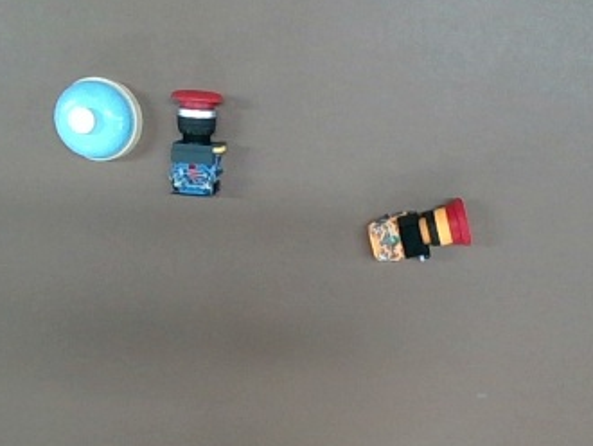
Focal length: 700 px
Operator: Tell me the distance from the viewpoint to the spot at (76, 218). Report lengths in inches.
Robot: 23 in
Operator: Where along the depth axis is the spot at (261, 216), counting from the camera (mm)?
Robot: 575 mm
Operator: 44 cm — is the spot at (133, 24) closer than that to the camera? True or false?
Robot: false
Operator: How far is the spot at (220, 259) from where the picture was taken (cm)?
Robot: 59 cm
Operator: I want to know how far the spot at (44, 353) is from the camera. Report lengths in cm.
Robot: 62 cm
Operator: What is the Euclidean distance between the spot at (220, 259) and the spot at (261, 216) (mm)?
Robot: 51 mm
